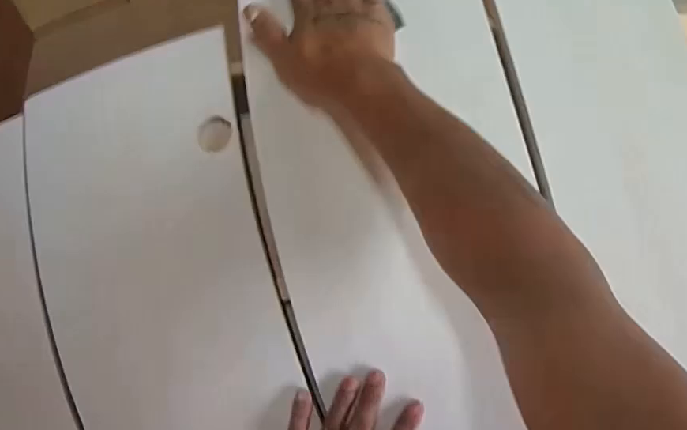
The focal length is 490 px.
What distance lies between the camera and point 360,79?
0.37 m

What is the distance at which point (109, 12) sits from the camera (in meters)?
1.81

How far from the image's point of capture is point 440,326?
1.323ft

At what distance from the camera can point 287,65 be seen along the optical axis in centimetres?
40.7

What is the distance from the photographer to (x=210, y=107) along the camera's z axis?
1.406 feet

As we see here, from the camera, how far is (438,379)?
0.40 meters

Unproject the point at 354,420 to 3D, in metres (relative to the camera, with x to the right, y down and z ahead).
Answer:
(0.001, 0.168, 0.380)

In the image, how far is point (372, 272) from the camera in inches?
16.18

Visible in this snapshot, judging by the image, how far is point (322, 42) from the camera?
1.294ft

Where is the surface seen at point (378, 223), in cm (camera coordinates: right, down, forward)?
(3.0, 0.7, 41.3)

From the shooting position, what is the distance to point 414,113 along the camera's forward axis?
33.0cm
